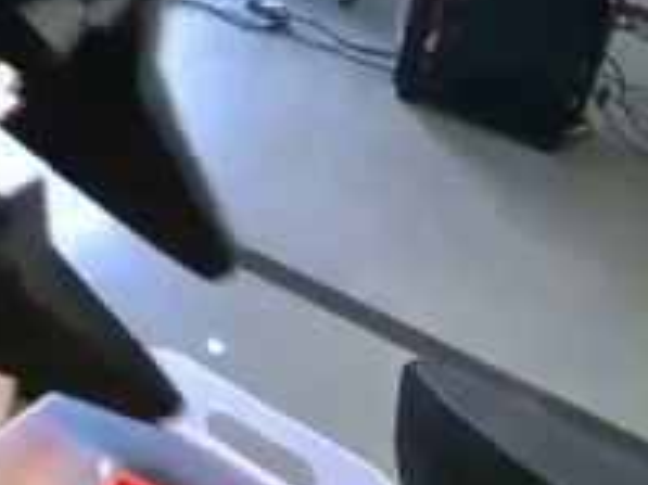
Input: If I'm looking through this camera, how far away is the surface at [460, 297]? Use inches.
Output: around 90.8 in
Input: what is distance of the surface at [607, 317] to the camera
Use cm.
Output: around 233.7 cm
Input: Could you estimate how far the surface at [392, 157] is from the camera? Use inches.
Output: around 109.7 in
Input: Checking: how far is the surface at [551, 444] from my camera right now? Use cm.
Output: around 9.0 cm
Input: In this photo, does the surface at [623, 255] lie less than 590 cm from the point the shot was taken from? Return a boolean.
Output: true
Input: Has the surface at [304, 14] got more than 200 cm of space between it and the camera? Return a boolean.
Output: true
